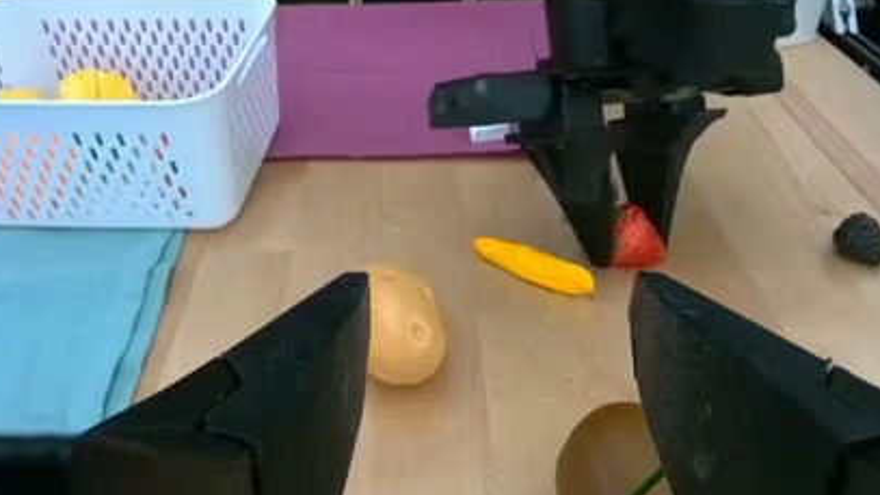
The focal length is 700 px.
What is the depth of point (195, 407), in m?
0.07
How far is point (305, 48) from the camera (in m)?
0.56
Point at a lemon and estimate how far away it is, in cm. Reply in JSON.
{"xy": [111, 81], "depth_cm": 43.0}
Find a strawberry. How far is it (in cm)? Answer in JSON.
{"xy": [638, 247], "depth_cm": 33.9}
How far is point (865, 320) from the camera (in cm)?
32.3
